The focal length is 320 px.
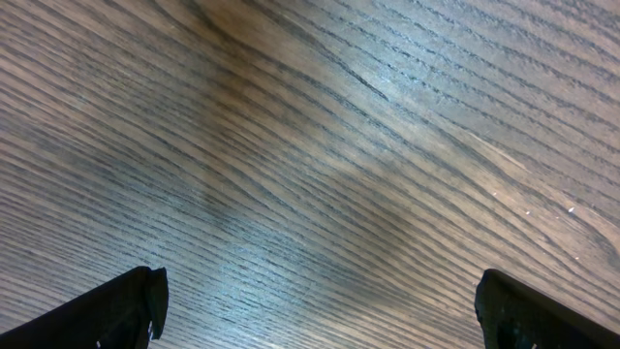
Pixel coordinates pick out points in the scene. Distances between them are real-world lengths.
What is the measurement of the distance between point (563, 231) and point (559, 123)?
0.050 m

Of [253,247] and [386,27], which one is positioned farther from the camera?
[253,247]

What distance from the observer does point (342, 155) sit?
121 millimetres

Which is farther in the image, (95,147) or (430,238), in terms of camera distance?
(430,238)

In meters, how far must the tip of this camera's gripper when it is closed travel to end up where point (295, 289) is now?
0.045

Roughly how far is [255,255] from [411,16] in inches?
4.25

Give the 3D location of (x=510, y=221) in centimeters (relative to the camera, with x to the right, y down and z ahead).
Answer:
(8.6, 2.0, 13.6)

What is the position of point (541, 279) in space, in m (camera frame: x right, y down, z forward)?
(0.108, 0.049, 0.146)

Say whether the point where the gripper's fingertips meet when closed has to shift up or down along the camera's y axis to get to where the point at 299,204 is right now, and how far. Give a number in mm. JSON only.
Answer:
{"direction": "up", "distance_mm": 22}

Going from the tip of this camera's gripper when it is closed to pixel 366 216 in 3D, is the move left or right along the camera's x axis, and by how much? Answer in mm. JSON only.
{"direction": "right", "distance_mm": 24}

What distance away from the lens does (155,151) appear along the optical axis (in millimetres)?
115

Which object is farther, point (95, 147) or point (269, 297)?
point (269, 297)

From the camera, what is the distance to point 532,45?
4.50 inches

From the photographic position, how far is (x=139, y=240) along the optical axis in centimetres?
12.5

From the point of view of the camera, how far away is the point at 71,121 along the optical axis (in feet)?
0.360

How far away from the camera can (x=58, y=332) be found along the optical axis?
0.064 m

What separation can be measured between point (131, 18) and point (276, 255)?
100 mm

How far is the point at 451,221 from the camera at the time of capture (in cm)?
13.3

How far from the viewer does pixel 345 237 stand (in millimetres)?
132

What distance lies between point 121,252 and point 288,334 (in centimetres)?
8.0

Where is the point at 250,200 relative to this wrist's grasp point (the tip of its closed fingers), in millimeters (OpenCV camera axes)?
(-23, -24, 28)

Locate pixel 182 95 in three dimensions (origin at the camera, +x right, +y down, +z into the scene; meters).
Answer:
(-0.045, -0.028, 0.110)

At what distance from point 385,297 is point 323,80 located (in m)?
0.098

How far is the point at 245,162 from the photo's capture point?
11.9cm

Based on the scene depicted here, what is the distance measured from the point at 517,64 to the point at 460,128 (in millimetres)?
30
